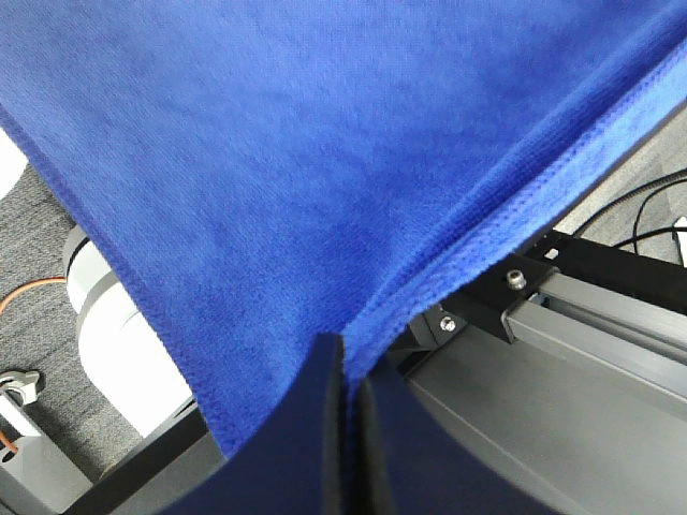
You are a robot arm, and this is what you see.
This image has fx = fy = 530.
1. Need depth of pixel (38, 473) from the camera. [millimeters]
809
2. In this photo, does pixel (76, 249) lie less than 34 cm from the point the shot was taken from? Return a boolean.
False
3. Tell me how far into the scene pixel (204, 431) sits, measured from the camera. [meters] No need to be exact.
0.30
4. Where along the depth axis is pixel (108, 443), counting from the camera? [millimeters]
994
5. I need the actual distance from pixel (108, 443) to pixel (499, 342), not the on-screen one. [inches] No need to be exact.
34
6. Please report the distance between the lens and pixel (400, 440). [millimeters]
76
